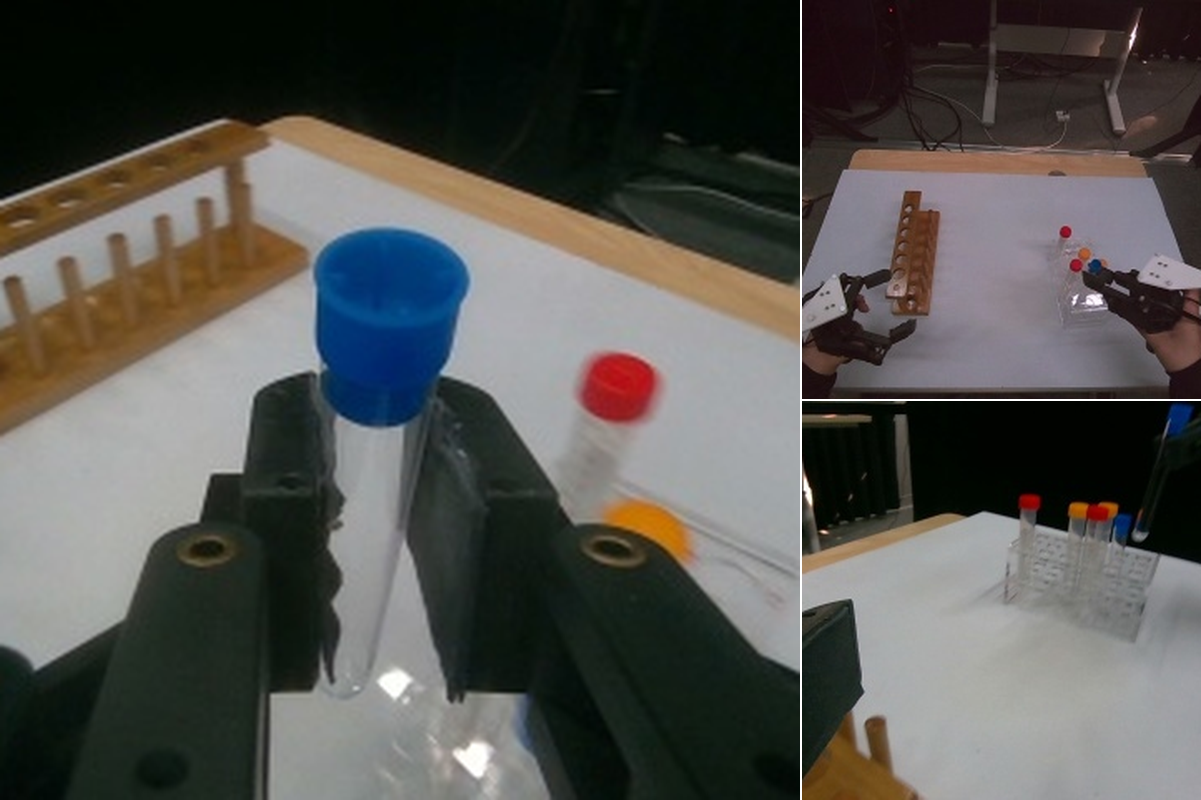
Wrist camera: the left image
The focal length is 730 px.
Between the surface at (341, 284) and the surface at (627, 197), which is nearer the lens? The surface at (341, 284)
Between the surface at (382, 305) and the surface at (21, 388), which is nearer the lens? The surface at (382, 305)
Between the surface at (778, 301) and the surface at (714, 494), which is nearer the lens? The surface at (714, 494)
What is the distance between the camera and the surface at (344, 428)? About 76 millimeters
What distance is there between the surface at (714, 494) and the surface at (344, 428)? About 319 millimeters
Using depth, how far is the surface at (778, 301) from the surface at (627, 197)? About 1577 millimeters
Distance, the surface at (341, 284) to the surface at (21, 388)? About 354 millimeters
